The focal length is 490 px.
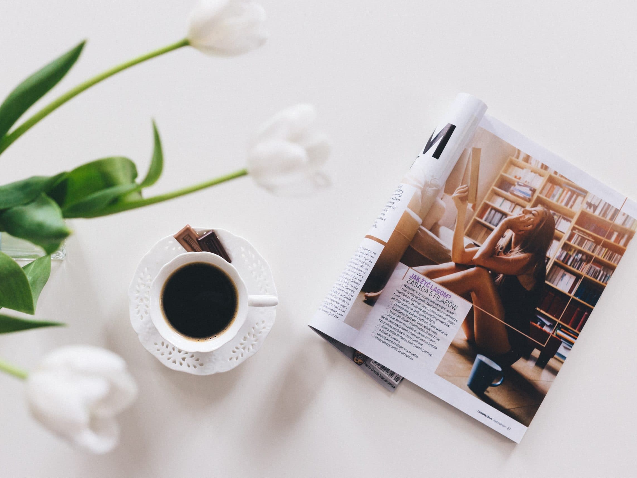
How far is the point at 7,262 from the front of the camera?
0.39 metres

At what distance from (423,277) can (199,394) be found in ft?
1.07

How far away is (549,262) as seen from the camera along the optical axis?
2.16 feet

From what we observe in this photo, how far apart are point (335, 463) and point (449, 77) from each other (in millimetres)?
544

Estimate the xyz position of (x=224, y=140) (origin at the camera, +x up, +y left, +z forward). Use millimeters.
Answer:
(129, 124, 643)

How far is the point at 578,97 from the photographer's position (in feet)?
2.25

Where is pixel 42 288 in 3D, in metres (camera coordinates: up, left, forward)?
(-0.06, 0.31, 0.55)

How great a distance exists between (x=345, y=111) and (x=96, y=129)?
324 millimetres

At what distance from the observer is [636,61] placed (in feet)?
2.27

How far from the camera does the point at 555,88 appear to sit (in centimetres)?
68

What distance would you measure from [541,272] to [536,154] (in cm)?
16

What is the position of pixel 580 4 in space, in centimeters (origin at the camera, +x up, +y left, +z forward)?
(33, -37, 69)

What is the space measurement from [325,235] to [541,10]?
1.44 feet

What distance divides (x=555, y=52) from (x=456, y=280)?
352 millimetres

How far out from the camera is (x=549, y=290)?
659mm

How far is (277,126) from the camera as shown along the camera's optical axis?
27 centimetres

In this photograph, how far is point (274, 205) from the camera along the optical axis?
0.65 m

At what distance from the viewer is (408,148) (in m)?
0.67
